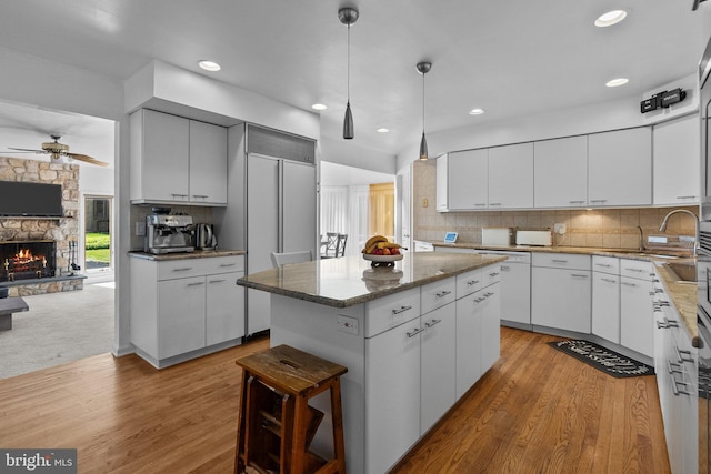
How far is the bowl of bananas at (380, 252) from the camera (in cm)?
227.1
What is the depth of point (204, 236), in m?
3.531
